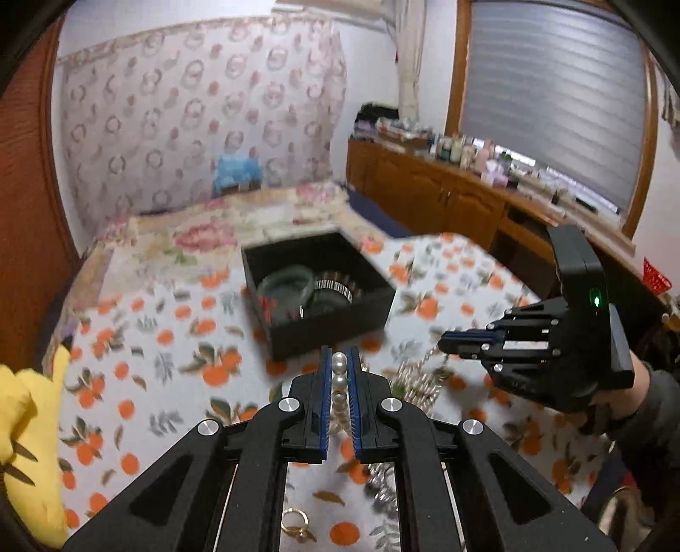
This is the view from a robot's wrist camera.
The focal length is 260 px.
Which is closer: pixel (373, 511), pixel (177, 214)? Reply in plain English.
I'd say pixel (373, 511).
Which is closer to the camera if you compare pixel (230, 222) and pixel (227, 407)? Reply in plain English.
Pixel (227, 407), it seems.
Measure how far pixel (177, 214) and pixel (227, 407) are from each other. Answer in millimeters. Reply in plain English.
That's roughly 1279 mm.
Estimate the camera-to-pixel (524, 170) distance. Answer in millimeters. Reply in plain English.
Approximately 1269 mm.
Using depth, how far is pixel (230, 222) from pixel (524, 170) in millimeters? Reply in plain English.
My estimate is 1786 mm.
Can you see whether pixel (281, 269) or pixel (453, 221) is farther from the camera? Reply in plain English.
Pixel (453, 221), it's more distant.
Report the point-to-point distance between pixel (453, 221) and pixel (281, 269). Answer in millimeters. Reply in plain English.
Best guess: 1382 mm.
